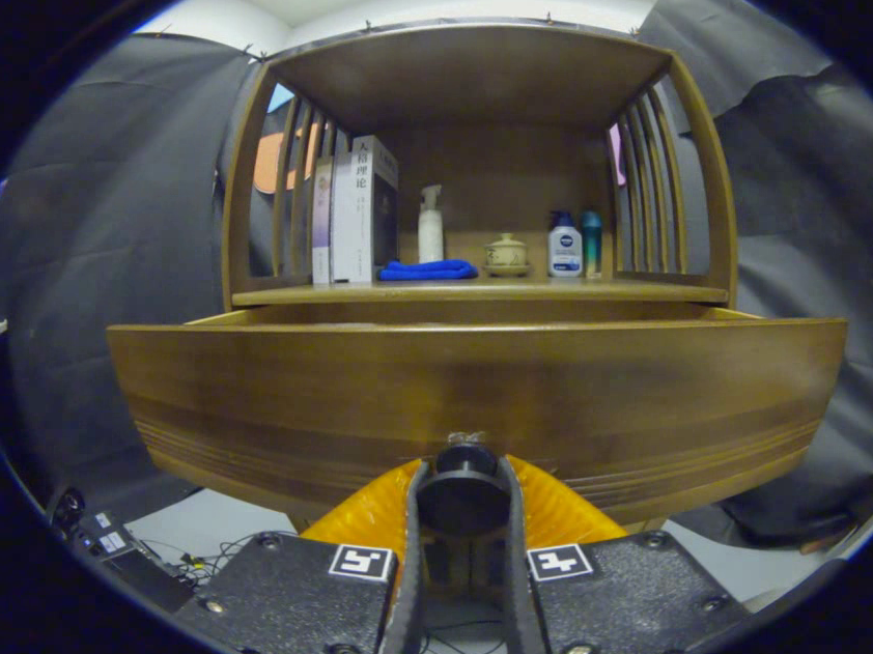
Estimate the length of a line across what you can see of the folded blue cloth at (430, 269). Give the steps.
Real span ≈ 13.9 cm
Opposite edges: (381, 271), (476, 269)
Span in the image = √((476 − 381)² + (271 − 269)²) = 95 px
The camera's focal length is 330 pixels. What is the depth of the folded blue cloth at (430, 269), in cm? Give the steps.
Distance from the camera = focal length × real span / span in the image = 330 × 13.9 / 95 = 48.3 cm
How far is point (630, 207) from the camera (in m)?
0.466
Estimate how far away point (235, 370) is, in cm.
13.2
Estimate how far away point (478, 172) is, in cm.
57.2
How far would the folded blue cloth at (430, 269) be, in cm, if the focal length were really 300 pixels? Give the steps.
Distance from the camera = focal length × real span / span in the image = 300 × 13.9 / 95 = 43.9 cm
